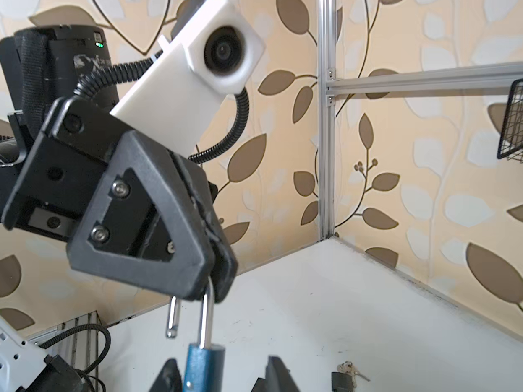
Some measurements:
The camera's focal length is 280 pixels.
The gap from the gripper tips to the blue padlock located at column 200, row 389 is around 17 millimetres.
